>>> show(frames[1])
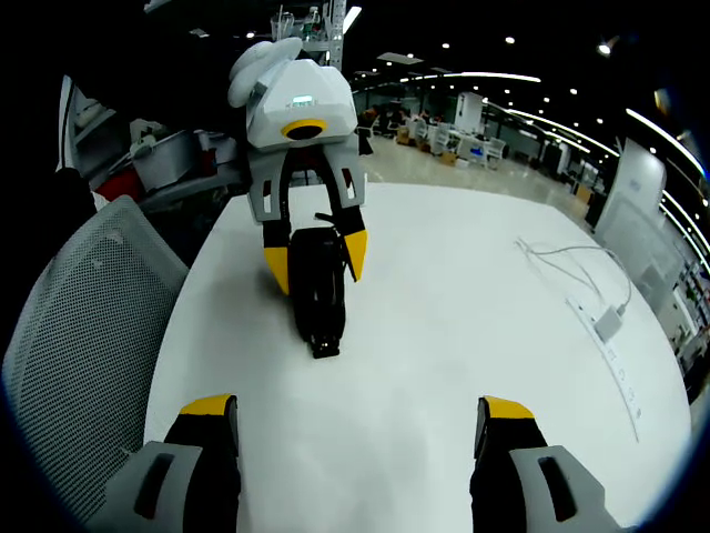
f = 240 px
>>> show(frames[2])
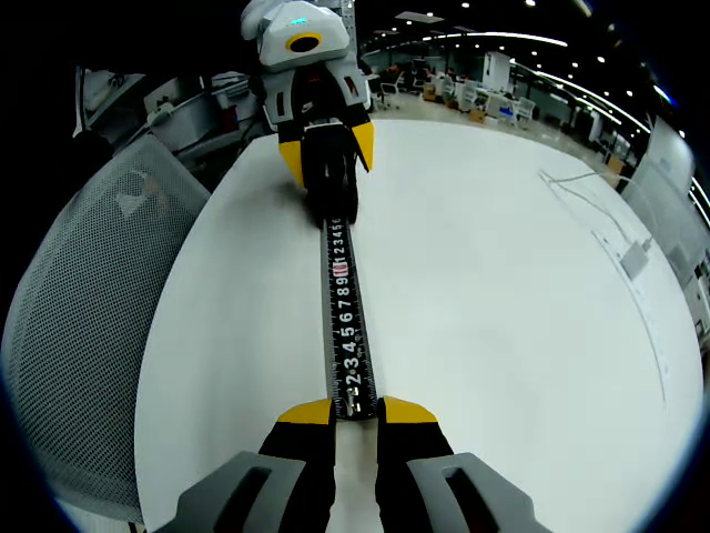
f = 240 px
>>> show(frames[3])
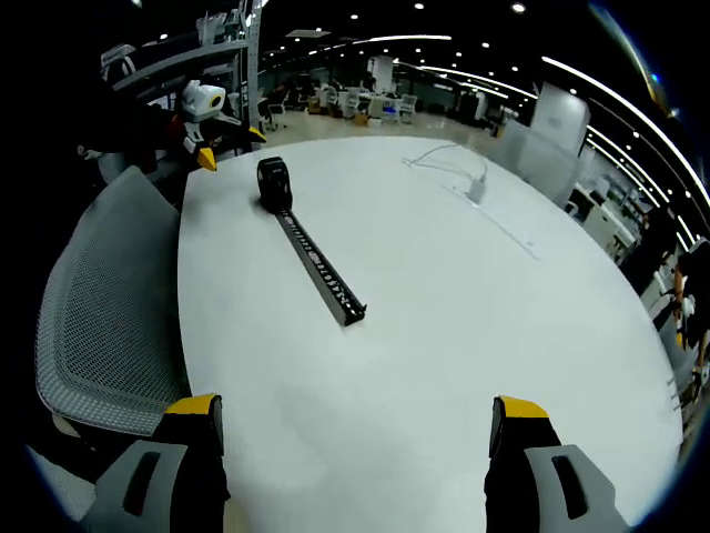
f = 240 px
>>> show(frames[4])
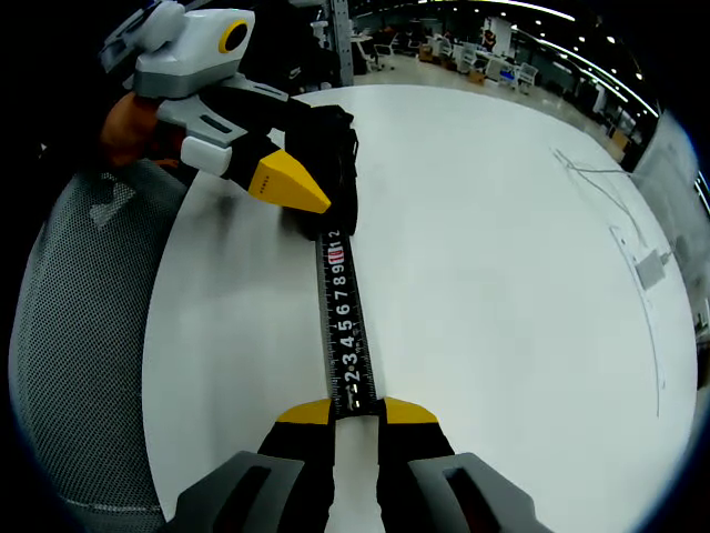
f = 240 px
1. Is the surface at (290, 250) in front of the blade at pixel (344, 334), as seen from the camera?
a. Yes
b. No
b
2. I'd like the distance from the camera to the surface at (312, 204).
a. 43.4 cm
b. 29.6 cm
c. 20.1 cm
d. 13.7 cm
d
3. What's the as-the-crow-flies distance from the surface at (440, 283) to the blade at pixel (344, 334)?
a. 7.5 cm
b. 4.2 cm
a
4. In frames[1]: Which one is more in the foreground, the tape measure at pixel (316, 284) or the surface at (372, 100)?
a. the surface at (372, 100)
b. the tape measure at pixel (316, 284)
b
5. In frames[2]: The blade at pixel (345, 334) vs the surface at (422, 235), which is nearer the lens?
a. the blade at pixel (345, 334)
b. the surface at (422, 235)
a
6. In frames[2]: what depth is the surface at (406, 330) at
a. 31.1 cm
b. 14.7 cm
b
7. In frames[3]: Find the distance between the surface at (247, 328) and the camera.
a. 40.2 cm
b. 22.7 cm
b
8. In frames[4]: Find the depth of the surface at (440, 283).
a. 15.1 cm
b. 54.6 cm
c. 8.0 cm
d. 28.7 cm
a
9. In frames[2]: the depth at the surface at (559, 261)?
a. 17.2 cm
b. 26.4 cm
a
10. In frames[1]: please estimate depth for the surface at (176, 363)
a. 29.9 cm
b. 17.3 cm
b
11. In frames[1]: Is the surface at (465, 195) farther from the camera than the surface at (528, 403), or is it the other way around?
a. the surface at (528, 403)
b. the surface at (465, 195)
b
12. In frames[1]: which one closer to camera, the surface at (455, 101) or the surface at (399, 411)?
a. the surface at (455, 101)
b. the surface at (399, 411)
b
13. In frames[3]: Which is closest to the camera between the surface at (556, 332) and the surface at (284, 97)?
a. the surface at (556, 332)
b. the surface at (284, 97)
a
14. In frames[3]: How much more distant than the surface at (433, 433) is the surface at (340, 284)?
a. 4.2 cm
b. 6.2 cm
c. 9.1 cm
c
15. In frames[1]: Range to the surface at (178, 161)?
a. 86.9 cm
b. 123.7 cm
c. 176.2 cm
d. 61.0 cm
a
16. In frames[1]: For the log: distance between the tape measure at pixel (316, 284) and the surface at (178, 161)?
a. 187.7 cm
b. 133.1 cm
b
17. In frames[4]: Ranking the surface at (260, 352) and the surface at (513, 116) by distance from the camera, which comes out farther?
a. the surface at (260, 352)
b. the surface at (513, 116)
b
